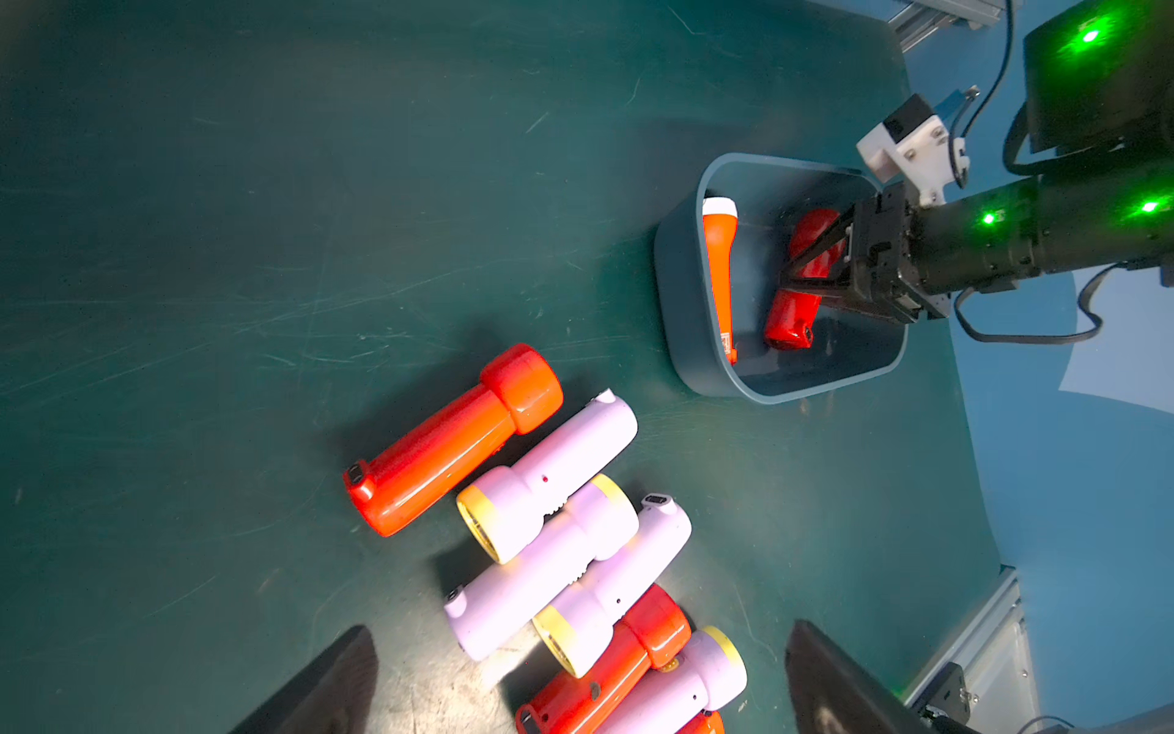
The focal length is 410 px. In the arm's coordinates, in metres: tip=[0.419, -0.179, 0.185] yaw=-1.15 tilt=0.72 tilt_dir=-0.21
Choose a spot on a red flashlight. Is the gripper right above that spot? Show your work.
Red flashlight: at (795, 316)
Where the gripper would land: (448, 500)
Offset right in the picture: about 0.285 m
Offset up in the picture: about 0.132 m
Picture right, in the arm's axes = (cos(yaw), sin(yaw)) = (cos(-1.15), sin(-1.15)) = (0.408, -0.913)
Picture up, in the arm's axes = (-sin(yaw), cos(yaw)) = (0.913, 0.408)
Move = offset right * picture right + offset up * picture up = 0.285 * (0.408, -0.913) + 0.132 * (0.913, 0.408) = (0.237, -0.206) m
New position = tip + move = (0.419, -0.179) + (0.237, -0.206) = (0.656, -0.385) m
Distance to move = sqrt(0.237^2 + (-0.206)^2) = 0.314 m
Lined up (within 0.02 m)? 0.314 >= 0.02, so no
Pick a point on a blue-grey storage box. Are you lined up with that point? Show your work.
Blue-grey storage box: at (674, 317)
Where the gripper would land: (448, 500)
Offset right in the picture: about 0.156 m
Offset up in the picture: about 0.119 m
Picture right, in the arm's axes = (cos(yaw), sin(yaw)) = (cos(-1.15), sin(-1.15)) = (0.408, -0.913)
Picture up, in the arm's axes = (-sin(yaw), cos(yaw)) = (0.913, 0.408)
Move = offset right * picture right + offset up * picture up = 0.156 * (0.408, -0.913) + 0.119 * (0.913, 0.408) = (0.172, -0.094) m
New position = tip + move = (0.419, -0.179) + (0.172, -0.094) = (0.591, -0.273) m
Distance to move = sqrt(0.172^2 + (-0.094)^2) = 0.196 m
Lined up (within 0.02 m)? 0.196 >= 0.02, so no
